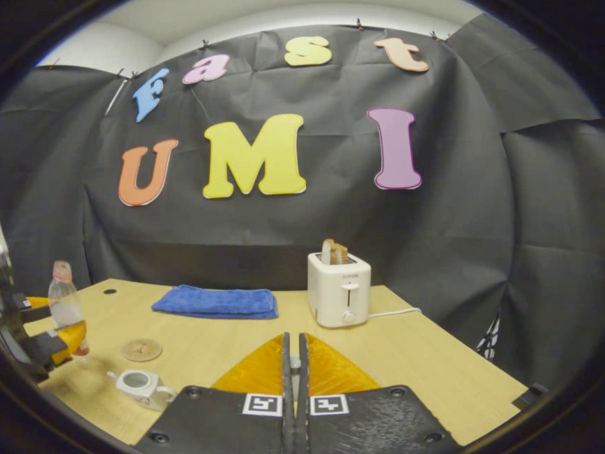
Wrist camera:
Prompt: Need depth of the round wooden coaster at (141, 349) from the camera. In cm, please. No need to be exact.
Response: About 31cm

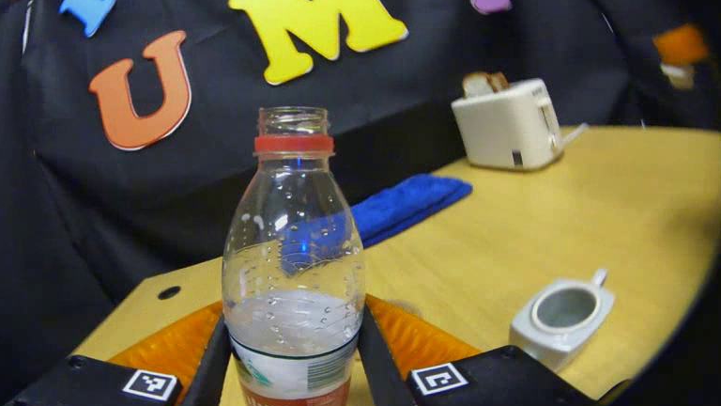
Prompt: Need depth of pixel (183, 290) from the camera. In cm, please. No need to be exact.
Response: About 46cm

